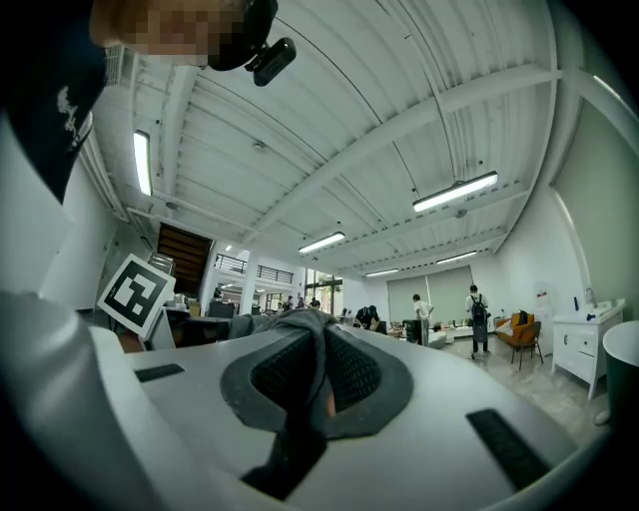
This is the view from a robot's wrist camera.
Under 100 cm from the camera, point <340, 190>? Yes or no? no
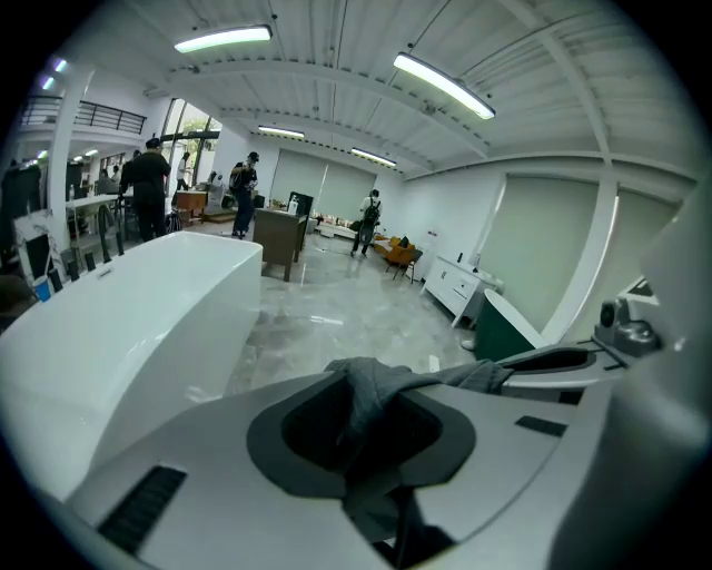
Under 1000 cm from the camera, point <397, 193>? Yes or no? yes
